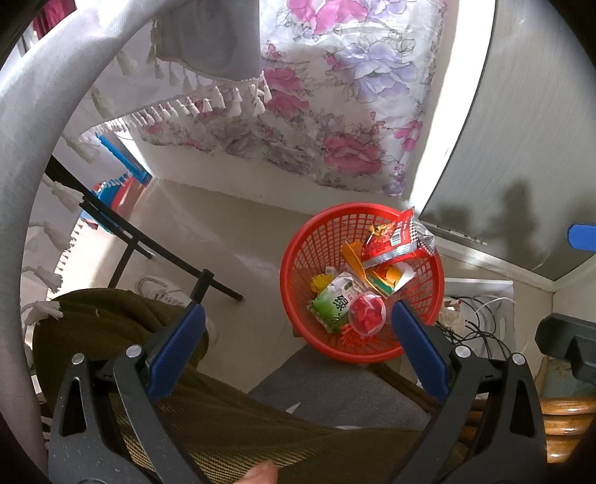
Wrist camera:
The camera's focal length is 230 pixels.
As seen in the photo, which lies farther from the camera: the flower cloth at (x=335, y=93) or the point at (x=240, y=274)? point at (x=240, y=274)
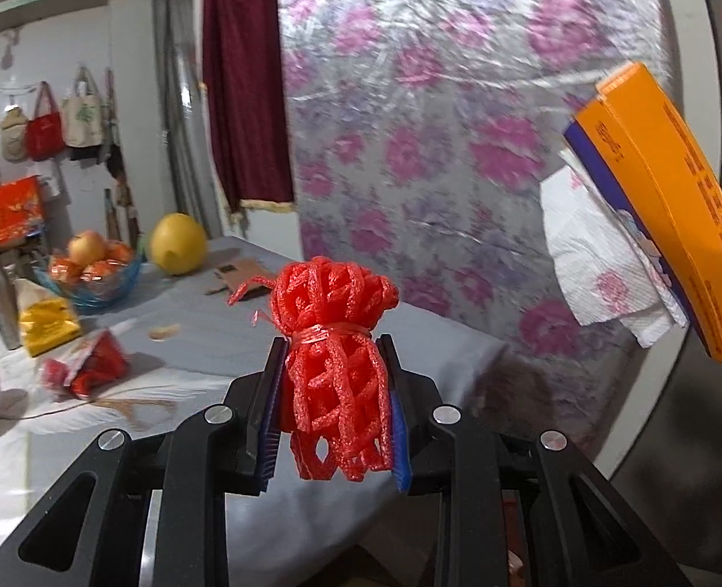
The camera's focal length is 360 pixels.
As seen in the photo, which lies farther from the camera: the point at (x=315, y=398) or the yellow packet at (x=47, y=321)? yellow packet at (x=47, y=321)
